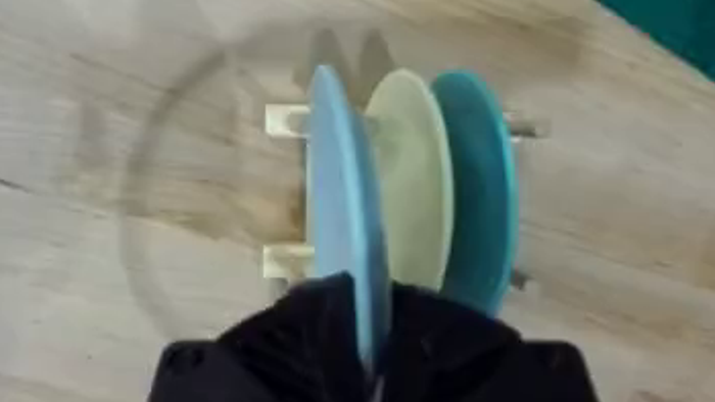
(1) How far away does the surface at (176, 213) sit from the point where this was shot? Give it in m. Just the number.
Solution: 0.364
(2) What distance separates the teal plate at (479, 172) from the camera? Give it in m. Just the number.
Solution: 0.282
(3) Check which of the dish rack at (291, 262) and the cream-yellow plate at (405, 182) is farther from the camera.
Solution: dish rack
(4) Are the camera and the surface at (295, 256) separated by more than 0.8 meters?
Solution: No
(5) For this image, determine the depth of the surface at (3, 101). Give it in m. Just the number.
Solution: 0.347
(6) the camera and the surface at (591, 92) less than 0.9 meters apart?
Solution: Yes
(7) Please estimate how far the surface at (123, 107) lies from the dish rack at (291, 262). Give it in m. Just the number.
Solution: 0.107
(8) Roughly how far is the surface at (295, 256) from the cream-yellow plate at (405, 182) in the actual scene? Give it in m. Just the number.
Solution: 0.083
